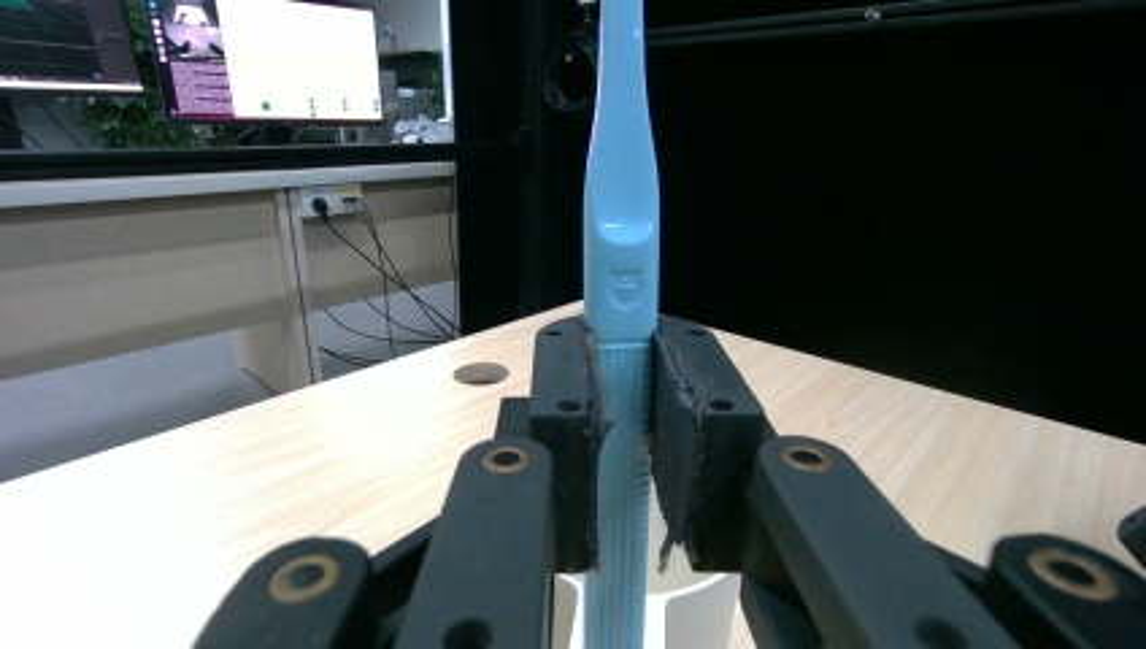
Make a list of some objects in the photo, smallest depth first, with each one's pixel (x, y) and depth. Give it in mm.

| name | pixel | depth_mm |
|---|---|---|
| computer monitor | [217, 60] | 1436 |
| power outlet | [339, 198] | 1484 |

